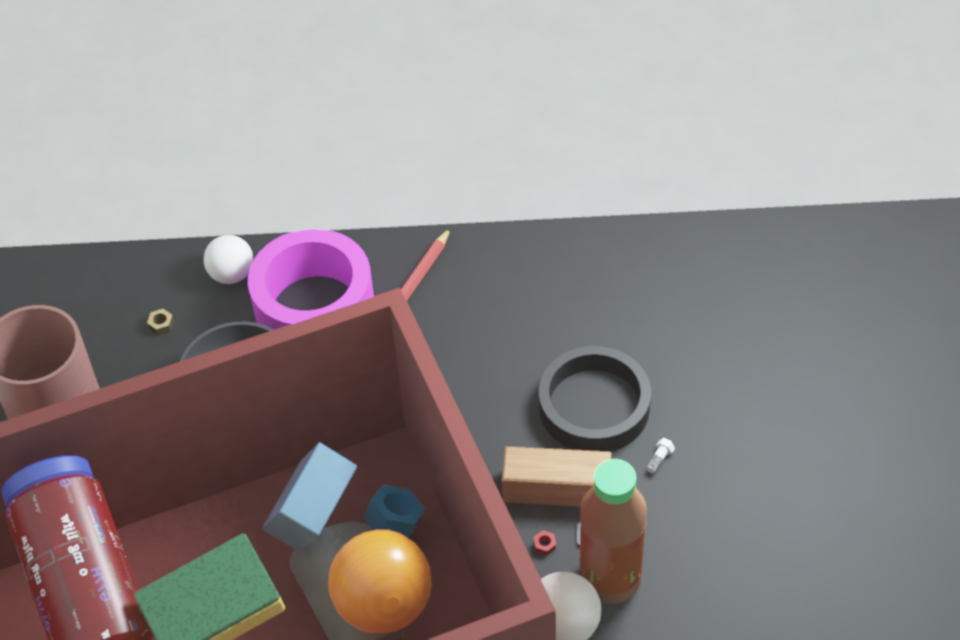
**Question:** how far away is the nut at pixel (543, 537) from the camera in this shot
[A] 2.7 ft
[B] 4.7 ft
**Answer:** B

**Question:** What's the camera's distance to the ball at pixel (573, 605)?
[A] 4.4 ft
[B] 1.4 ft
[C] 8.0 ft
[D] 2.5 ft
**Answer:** A

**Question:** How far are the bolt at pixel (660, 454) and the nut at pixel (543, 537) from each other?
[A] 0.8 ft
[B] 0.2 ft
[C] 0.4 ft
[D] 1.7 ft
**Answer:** C

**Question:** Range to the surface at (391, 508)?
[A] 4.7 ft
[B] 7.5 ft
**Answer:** A

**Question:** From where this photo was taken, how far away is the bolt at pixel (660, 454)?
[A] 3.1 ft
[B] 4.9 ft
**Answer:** B

